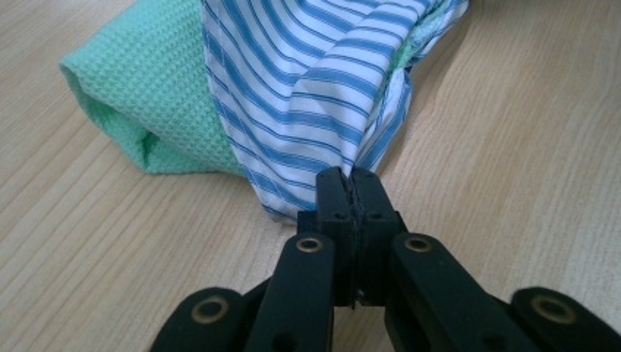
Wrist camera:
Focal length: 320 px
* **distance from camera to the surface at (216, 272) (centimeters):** 11.4
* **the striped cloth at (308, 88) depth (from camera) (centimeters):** 10.0
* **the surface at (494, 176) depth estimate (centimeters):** 11.6
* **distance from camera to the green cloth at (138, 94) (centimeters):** 10.7
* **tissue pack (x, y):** Tissue pack not found.
